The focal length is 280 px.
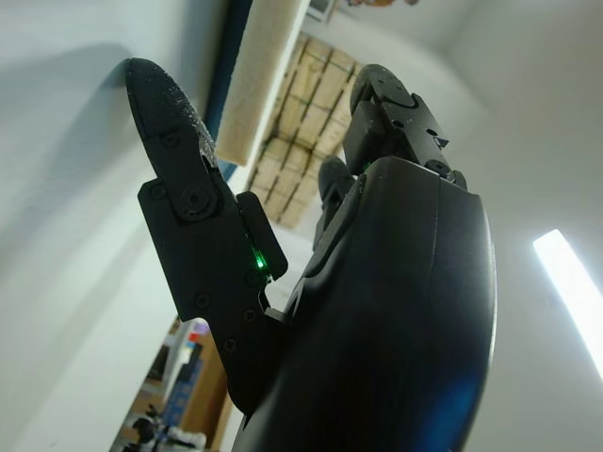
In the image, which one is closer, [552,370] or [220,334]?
[220,334]

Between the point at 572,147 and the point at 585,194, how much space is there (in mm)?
399

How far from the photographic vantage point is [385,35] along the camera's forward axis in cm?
327.7

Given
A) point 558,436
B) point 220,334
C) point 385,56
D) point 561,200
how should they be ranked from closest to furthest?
1. point 220,334
2. point 558,436
3. point 561,200
4. point 385,56

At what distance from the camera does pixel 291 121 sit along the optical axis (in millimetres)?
3383

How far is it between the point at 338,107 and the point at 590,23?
2.198m

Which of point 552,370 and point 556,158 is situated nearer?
point 552,370

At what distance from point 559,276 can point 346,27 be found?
10.173 ft

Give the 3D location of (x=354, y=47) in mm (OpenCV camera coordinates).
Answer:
(728, -2003, 3253)

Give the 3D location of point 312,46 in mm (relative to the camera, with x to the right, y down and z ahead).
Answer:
(225, -1894, 3061)

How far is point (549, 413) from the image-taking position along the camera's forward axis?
67.59 inches

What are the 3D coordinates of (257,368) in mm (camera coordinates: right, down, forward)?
(-8, 35, 67)

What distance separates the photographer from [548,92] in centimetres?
230.4

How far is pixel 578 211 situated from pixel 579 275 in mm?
452

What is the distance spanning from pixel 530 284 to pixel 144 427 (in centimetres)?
263.1

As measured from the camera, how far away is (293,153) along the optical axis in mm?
3564

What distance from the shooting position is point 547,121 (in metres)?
2.260

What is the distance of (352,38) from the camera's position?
10.550 feet

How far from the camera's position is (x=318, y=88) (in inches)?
127.23

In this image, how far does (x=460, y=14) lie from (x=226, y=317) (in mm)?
4566

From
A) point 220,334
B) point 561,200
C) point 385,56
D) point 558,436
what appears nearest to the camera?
point 220,334

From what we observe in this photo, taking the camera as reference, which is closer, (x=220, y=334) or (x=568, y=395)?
(x=220, y=334)

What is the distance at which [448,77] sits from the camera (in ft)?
11.144
